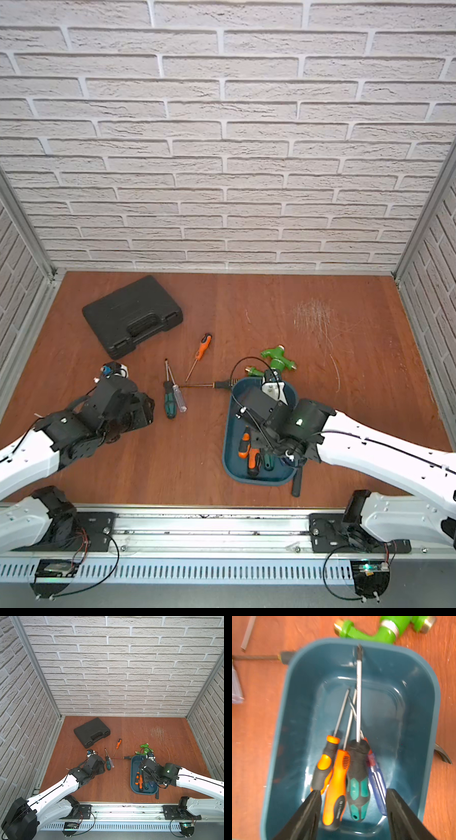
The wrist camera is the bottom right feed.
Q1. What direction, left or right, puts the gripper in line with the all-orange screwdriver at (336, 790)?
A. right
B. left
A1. B

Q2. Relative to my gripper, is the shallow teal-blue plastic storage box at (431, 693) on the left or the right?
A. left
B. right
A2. B

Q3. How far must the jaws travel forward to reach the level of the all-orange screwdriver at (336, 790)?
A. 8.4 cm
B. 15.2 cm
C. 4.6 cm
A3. C

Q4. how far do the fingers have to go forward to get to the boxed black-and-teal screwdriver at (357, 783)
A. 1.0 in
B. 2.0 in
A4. B

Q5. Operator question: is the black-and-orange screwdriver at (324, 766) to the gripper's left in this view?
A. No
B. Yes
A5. B

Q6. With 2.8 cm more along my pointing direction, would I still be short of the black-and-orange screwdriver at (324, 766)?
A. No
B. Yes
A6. B

